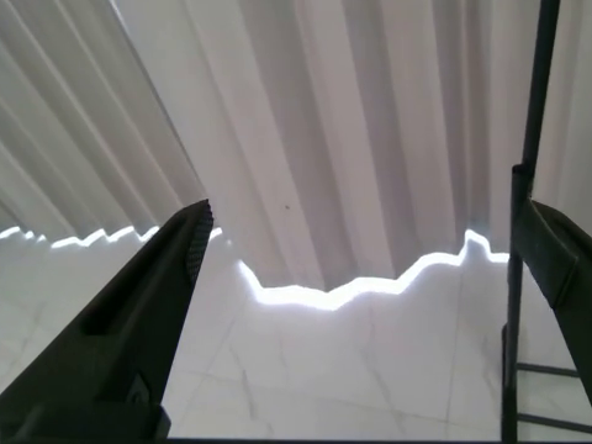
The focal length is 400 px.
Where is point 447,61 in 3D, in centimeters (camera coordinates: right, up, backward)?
(39.1, 41.6, -100.7)

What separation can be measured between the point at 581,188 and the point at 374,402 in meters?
0.878

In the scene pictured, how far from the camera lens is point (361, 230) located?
140.3cm

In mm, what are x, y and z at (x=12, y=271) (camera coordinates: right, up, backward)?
(-1336, -238, -2013)

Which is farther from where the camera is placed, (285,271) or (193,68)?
(285,271)

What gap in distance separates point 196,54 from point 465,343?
1.140 metres

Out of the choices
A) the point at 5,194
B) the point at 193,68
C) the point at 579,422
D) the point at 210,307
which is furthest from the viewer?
the point at 5,194

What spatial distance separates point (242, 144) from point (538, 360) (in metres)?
1.067

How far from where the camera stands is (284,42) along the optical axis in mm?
1070

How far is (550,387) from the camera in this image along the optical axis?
1.002 meters

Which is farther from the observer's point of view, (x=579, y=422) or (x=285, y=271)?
(x=285, y=271)

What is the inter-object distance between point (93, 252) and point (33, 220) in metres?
0.428

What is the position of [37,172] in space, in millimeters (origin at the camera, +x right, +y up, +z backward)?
(-1131, 220, -1862)

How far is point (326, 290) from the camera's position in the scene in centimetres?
143.6

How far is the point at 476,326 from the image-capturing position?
117.4 cm

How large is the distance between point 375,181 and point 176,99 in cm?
65.2

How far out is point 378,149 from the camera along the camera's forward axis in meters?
1.190

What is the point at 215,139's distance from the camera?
1.299 m

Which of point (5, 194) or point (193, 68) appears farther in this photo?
point (5, 194)

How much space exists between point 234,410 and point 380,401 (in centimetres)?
43.6

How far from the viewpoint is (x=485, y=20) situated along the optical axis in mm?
917

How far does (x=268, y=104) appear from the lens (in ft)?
3.757

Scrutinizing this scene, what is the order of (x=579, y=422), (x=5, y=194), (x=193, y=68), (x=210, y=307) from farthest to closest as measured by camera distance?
(x=5, y=194) > (x=210, y=307) > (x=193, y=68) > (x=579, y=422)
